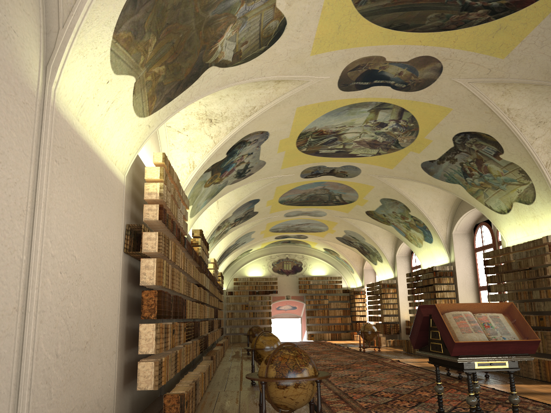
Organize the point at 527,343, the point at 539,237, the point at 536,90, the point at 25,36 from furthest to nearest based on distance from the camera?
the point at 539,237 → the point at 536,90 → the point at 527,343 → the point at 25,36

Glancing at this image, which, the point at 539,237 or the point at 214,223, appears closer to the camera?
the point at 539,237

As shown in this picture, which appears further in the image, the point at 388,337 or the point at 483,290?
the point at 388,337

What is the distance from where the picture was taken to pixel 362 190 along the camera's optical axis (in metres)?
21.3

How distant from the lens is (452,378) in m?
13.5

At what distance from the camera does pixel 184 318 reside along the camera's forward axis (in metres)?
11.4

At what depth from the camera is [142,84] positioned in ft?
23.1

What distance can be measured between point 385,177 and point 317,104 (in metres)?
7.27

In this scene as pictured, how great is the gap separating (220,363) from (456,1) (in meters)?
15.7

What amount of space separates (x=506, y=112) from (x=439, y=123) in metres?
1.94

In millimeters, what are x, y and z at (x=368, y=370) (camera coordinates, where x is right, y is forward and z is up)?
(3062, 15739, -5108)

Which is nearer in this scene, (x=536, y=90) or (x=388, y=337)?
(x=536, y=90)

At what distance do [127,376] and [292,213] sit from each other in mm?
18782

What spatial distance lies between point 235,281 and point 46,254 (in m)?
33.1

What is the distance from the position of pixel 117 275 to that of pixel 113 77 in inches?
120

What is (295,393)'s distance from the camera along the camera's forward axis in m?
6.69

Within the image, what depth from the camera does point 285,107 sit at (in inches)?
482

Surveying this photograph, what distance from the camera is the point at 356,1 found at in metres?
8.57

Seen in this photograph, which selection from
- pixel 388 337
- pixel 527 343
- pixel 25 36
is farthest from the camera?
pixel 388 337

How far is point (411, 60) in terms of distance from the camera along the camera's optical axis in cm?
1089

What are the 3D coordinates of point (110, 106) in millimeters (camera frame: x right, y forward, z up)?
(-2246, 6475, 1484)

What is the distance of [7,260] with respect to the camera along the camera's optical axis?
4157mm

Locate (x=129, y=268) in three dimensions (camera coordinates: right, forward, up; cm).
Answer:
(-265, 869, -95)
